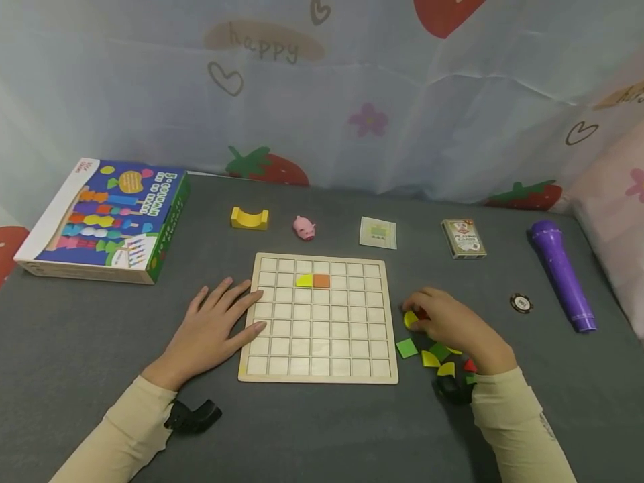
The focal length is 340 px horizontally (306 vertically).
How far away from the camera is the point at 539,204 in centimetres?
75.5

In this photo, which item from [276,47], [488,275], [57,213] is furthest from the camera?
[488,275]

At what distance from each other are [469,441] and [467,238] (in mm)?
362

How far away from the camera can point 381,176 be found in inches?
27.53

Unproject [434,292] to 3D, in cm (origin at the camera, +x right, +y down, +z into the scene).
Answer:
(16.8, 8.5, 50.9)

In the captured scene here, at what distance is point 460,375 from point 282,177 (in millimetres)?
494

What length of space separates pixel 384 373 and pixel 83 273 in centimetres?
45.6

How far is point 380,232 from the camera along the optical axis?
2.120 feet

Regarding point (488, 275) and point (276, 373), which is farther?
point (488, 275)

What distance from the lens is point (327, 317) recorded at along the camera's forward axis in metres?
0.53

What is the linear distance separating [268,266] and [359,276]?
0.15 m

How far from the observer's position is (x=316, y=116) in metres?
0.57

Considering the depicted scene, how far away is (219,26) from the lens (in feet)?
1.48

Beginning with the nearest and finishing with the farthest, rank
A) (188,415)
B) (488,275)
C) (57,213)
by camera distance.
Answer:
(188,415) → (57,213) → (488,275)

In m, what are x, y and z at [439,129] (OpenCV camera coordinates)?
(0.206, -0.219, 0.600)

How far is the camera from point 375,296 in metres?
0.56

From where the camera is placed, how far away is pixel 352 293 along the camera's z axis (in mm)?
563

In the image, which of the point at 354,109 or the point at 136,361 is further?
the point at 354,109

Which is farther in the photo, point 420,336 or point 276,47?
point 420,336

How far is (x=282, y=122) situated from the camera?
1.897 ft

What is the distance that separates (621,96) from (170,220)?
711 millimetres

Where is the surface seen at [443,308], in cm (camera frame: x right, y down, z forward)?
(16.7, 10.2, 47.0)

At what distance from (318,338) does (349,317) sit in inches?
2.47
